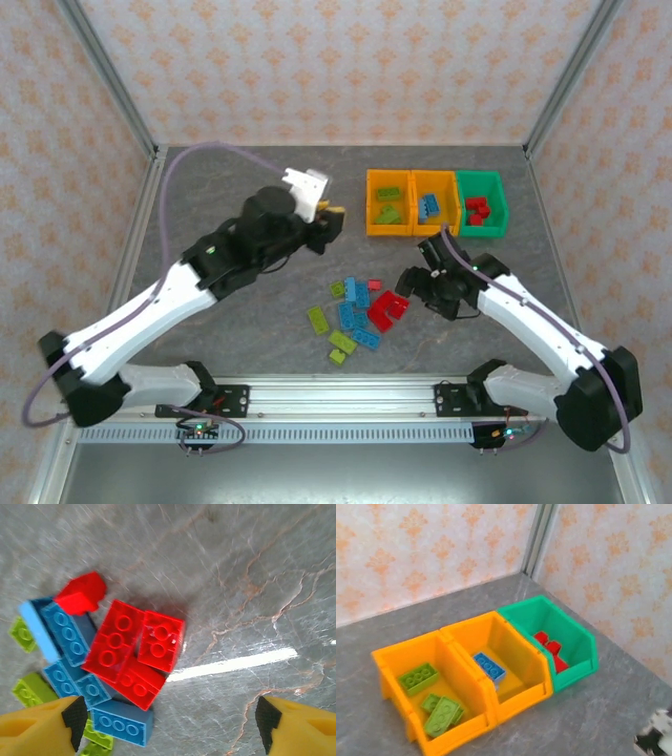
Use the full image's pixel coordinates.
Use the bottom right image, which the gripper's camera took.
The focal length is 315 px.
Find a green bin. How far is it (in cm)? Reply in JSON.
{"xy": [574, 670], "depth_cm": 55.5}
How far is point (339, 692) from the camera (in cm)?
51.1
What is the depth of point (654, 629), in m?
0.66
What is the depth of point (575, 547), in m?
0.75
